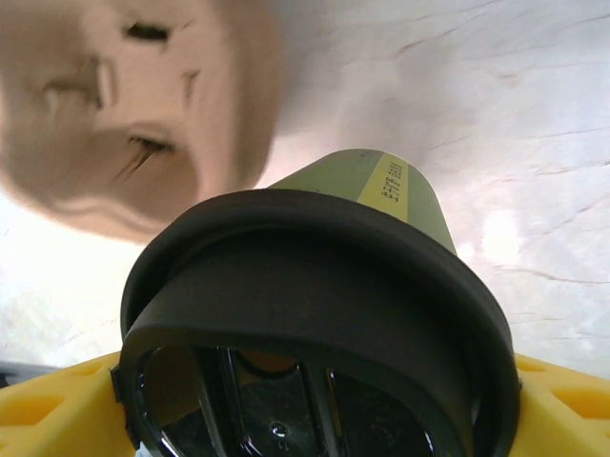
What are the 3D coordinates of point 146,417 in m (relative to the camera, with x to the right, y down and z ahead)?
(-0.034, 0.041, 0.081)

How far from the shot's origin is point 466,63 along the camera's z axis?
0.179 m

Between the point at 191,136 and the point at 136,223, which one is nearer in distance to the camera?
the point at 191,136

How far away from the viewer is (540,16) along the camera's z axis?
164 mm

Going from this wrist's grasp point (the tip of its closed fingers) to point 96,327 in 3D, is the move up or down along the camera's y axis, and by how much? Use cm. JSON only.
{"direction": "down", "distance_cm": 5.4}

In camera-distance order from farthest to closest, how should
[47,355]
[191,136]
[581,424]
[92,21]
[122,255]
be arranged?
[47,355]
[122,255]
[92,21]
[191,136]
[581,424]

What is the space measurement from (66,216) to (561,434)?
0.174 meters

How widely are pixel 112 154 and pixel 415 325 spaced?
0.527ft

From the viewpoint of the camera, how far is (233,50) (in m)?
0.116

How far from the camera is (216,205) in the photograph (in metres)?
0.073

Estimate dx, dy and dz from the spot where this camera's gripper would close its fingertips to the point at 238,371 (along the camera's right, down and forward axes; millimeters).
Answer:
(-14, -6, -17)

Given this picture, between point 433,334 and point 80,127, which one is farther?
point 80,127

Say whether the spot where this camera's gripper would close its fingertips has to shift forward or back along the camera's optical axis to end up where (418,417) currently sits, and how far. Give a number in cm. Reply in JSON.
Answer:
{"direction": "back", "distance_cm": 3.3}

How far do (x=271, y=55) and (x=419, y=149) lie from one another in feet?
0.317

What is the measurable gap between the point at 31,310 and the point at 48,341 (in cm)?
3.6

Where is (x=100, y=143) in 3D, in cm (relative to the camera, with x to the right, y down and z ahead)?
(-9.4, -4.1, 17.5)

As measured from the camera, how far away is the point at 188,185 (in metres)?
0.162

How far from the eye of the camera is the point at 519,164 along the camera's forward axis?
7.49 inches

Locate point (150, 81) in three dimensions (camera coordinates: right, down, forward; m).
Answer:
(-0.066, -0.065, 0.163)

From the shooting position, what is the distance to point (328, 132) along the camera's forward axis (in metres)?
0.211

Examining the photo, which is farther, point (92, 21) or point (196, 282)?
point (92, 21)

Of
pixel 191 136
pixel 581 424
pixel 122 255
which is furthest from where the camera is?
pixel 122 255

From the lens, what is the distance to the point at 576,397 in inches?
2.73

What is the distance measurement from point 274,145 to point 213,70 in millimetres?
107

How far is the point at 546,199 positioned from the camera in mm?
194

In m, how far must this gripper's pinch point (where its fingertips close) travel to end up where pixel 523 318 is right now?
0.187

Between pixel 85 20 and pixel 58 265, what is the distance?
0.775ft
